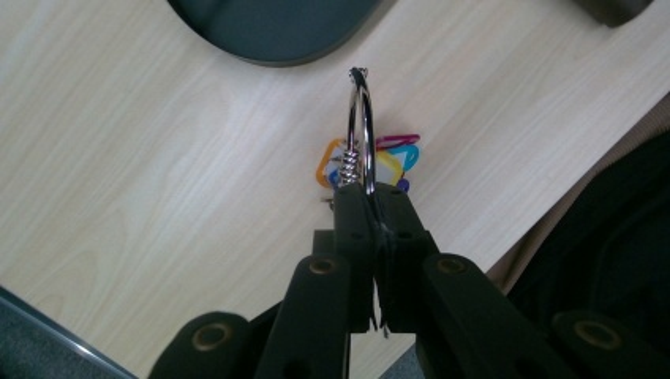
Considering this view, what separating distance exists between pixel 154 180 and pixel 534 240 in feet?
1.14

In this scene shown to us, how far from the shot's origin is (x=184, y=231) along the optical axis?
26.8 cm

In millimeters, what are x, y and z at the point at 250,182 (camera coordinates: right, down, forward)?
(-64, -6, 261)

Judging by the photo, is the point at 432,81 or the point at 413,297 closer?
the point at 413,297

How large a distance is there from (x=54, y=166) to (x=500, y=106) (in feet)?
1.10

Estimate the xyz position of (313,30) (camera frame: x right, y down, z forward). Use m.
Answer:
(-0.015, -0.112, 0.240)

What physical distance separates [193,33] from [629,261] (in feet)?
1.33

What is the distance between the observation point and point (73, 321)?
283 mm

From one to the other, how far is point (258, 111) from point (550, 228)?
0.29 meters

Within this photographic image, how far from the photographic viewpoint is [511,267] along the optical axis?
35.2cm

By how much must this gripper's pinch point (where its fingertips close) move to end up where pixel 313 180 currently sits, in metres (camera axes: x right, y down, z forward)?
(-0.026, -0.014, 0.148)

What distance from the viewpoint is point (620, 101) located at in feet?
0.83

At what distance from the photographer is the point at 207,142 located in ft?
0.83

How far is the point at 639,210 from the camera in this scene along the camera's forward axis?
0.30 m

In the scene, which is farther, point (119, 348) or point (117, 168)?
point (119, 348)

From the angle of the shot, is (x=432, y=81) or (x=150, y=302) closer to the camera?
(x=432, y=81)

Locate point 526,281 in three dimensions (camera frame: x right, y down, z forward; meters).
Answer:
(0.195, 0.094, 0.347)

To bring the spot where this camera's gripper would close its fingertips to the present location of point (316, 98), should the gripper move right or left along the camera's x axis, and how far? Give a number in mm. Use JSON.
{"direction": "left", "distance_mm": 23}

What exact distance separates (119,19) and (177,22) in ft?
0.13

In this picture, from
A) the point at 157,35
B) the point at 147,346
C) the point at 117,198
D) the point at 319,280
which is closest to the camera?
the point at 319,280

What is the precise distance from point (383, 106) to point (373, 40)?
46mm

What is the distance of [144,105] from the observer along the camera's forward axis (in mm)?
248

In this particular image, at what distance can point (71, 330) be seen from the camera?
28.4 cm

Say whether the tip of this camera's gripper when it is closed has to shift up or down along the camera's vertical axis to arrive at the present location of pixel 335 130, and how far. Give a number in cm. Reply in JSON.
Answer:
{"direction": "up", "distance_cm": 5.1}

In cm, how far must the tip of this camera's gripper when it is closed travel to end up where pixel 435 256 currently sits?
4.0

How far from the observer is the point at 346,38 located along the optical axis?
233mm

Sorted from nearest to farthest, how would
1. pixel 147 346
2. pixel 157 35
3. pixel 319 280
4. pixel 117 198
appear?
pixel 319 280, pixel 157 35, pixel 117 198, pixel 147 346
